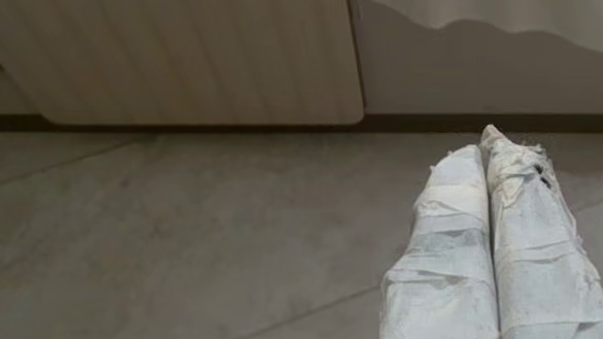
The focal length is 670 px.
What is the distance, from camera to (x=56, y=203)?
35.59 inches

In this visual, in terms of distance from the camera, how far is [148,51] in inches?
30.57

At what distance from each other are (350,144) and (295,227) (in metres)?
0.14

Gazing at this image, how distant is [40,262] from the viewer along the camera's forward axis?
0.86 meters

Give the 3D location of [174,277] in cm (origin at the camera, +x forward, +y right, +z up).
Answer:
(80.8, -14.3, -12.8)

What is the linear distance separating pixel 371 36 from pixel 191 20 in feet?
0.61

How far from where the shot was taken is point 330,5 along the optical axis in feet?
2.22

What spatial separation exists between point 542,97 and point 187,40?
0.41 metres

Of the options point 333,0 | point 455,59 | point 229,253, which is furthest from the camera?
point 229,253

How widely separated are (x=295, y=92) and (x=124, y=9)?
0.20 meters

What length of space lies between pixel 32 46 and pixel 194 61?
0.17m

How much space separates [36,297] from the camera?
0.83 m

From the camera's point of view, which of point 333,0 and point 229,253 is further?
point 229,253

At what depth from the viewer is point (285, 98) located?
0.81 meters

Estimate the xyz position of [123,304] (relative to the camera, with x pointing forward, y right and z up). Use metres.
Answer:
(0.800, -0.199, -0.157)

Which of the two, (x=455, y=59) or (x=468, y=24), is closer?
(x=468, y=24)

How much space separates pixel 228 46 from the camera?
0.75 metres

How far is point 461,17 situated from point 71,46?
0.43 meters

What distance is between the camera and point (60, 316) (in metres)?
0.81

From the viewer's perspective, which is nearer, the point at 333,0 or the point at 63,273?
the point at 333,0

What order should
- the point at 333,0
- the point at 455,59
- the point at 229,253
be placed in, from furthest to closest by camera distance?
1. the point at 229,253
2. the point at 455,59
3. the point at 333,0

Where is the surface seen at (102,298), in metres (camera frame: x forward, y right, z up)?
(0.811, -0.224, -0.151)

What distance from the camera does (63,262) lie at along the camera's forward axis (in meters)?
0.85
